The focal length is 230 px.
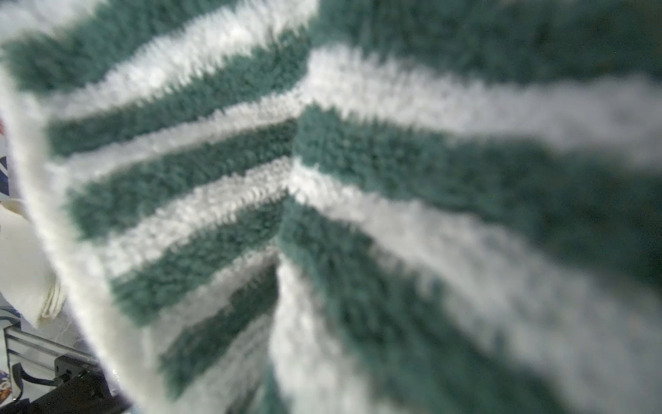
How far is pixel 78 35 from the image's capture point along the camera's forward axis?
0.194 ft

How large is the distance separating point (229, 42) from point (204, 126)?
0.074 feet

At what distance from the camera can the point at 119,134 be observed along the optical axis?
62 millimetres

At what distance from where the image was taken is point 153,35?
62mm

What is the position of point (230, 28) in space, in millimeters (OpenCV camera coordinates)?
(-25, -44, 63)

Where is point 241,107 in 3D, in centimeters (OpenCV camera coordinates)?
(-2.3, -2.6, 6.6)

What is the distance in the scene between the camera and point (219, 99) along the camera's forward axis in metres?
0.065

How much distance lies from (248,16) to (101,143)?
5.1 cm

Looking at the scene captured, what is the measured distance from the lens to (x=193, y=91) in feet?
0.205

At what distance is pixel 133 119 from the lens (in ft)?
0.200

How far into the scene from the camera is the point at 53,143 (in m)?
0.061

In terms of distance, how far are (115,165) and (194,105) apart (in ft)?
0.081

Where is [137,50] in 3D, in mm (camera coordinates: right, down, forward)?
(-49, -38, 62)

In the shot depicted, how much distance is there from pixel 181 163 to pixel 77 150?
0.030 m

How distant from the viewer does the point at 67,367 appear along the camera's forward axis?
40.7 centimetres

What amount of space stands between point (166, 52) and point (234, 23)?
20 mm

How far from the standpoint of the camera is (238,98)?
0.066 metres
